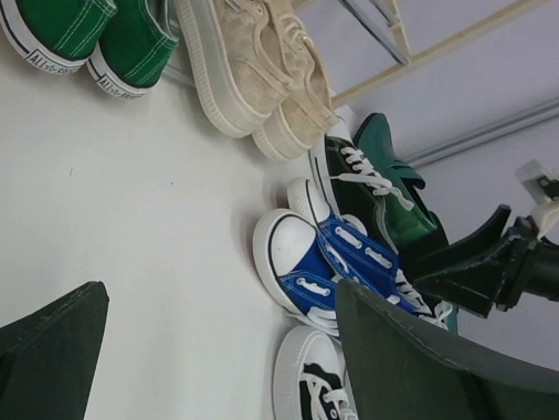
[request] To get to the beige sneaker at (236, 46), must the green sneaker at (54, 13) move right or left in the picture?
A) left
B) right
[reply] B)
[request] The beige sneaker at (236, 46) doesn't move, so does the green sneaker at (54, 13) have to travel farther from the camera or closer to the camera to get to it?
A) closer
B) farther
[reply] B)
